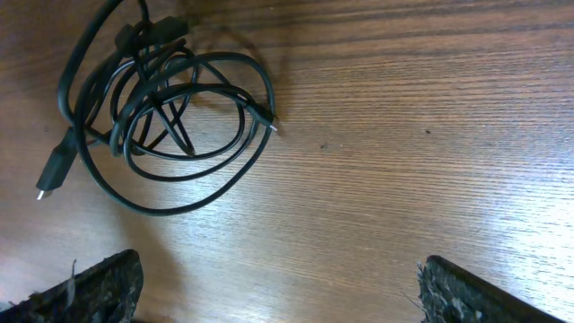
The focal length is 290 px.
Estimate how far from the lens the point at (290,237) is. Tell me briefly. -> Estimated at 234 mm.
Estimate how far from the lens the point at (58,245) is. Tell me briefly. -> Estimated at 386 mm.
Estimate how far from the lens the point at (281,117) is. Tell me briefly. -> Estimated at 196 mm.
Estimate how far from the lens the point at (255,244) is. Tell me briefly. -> Estimated at 252 mm.
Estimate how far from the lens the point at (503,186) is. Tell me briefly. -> Estimated at 162 mm.
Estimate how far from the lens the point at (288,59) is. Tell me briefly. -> Estimated at 179 mm.
